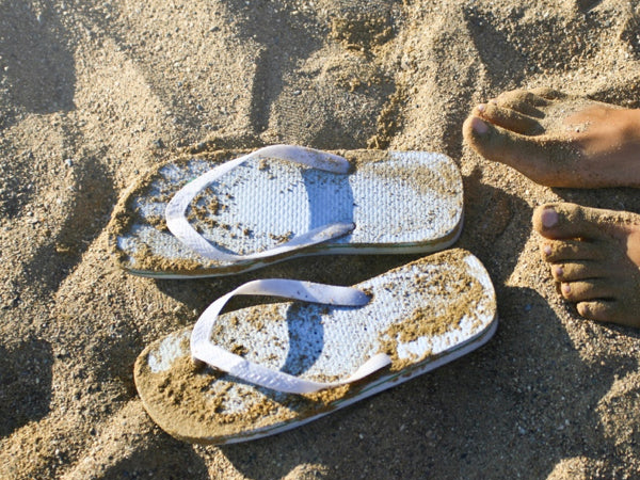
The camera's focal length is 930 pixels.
Input: The flip-flop at [314, 348] width in mm? No need to be exact. Answer in JSON.
Output: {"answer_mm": 96}
Input: What does the flip-flop strap at [262, 371] measure across in mm? No need to be exact. Answer in JSON.
Output: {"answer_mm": 79}
Input: Estimate the camera's range to the flip-flop strap at [262, 371]. Answer in mm. No need to be exact. Answer in JSON.
Output: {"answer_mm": 645}
Input: Work out how long the flip-flop at [314, 348] is. Answer in mm. No need to be exact. Answer in JSON.
Output: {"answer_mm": 261}
Input: Longest side of the flip-flop strap at [262, 371] — how long in mm? No need to be exact. Answer in JSON.
Output: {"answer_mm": 140}
